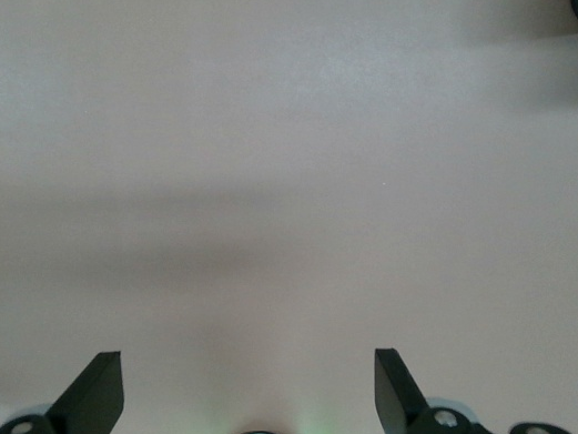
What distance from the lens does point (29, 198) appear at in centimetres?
66.0

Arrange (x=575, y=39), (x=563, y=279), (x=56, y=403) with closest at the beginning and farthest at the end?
(x=56, y=403) < (x=575, y=39) < (x=563, y=279)

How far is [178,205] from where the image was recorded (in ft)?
2.169

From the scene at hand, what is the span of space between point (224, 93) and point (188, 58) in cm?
7.3

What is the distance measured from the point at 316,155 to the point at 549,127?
343mm

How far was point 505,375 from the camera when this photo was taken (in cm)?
72.2

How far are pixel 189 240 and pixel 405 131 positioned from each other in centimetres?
36.9

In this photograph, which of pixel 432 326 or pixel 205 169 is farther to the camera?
pixel 432 326

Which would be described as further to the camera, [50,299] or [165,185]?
[50,299]

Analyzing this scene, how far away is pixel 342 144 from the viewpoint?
638 mm

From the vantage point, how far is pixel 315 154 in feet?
2.103

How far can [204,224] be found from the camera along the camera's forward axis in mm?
667

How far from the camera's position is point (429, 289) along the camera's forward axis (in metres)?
0.688

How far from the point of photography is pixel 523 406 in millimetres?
734

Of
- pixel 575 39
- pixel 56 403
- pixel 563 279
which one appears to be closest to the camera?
pixel 56 403

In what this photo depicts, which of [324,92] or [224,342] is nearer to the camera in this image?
[324,92]

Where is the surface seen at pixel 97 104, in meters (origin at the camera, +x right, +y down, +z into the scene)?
(-0.287, -0.168, 0.626)

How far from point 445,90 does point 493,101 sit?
0.235 feet

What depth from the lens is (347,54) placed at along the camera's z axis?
608 mm

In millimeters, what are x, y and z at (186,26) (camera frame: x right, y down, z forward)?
(-146, -274, 600)

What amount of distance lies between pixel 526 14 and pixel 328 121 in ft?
1.018

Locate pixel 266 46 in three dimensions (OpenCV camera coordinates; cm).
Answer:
(-3.2, -24.5, 60.6)

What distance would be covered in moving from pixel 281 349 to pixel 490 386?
0.354 meters
